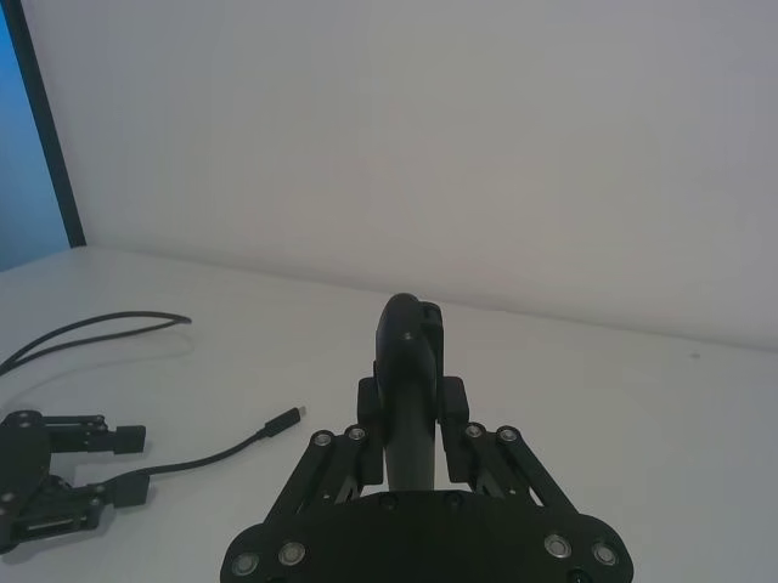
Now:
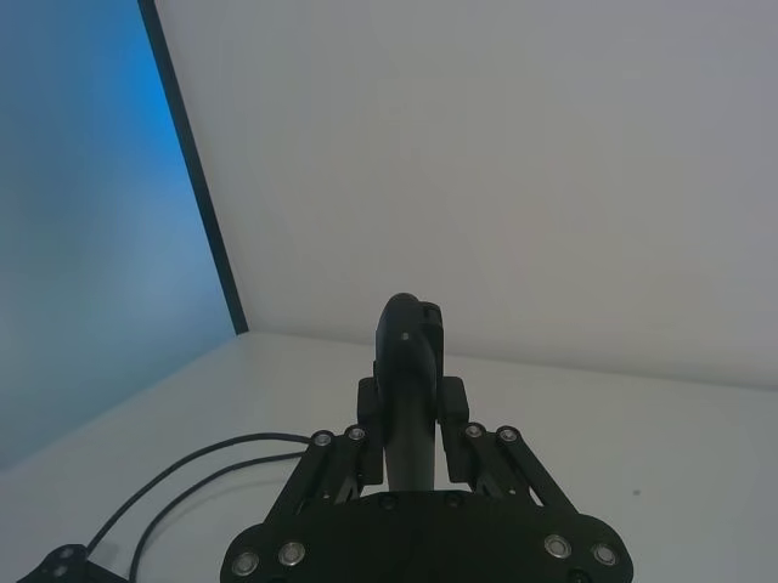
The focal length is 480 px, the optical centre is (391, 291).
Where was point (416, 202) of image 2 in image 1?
[273, 119]
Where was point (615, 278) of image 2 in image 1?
[448, 213]
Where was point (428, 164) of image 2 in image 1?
[287, 80]
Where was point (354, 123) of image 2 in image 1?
[213, 24]
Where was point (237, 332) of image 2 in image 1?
[72, 244]
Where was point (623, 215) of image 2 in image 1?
[458, 154]
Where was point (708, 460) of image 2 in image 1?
[495, 365]
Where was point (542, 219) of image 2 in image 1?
[390, 149]
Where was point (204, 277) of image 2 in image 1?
[34, 178]
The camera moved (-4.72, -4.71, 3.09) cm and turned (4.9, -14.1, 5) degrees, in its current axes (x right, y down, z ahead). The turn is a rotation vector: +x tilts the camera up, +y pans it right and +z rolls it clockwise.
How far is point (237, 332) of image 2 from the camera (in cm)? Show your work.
Match in image 1: (72, 244)
Lens distortion: small
With the camera's turn undone = (72, 244) rotated by (-4.9, 14.1, -5) degrees = (221, 308)
Parallax in y = 308 - 332 = -24 px
Pixels from centre = 308 - 291 = 17 px
Depth = (focal length * move down - pixels from centre * move ahead) / parallax = (480 * (-4.71) - 17 * 3.09) / (-24) = (-2260.8 - 52.53) / (-24) = -2313.33 / (-24) = 96.4 cm
